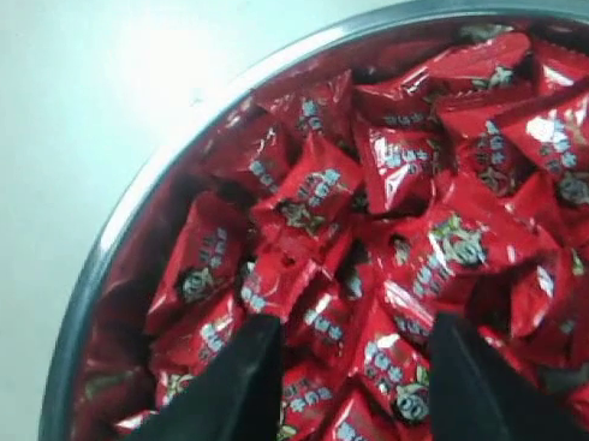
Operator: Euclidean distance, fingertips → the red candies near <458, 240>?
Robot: Approximately 5.4 centimetres.
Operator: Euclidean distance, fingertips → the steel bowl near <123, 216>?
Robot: Approximately 10.1 centimetres.
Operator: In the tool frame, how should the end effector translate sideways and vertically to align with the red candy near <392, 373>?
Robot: Right: 1.0 centimetres, down: 3.1 centimetres.
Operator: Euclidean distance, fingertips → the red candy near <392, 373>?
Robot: Approximately 4.7 centimetres.
